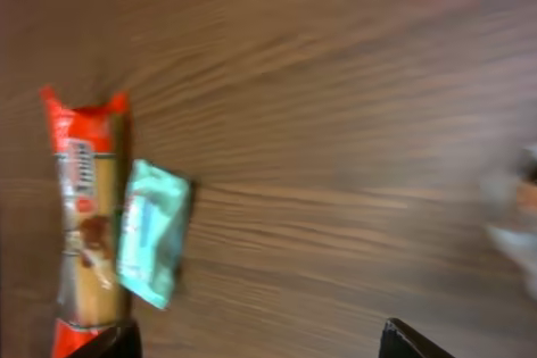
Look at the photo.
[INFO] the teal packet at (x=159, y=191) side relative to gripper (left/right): left
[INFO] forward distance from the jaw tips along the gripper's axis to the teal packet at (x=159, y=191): 24.5 cm
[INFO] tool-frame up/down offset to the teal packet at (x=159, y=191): down: 6.2 cm
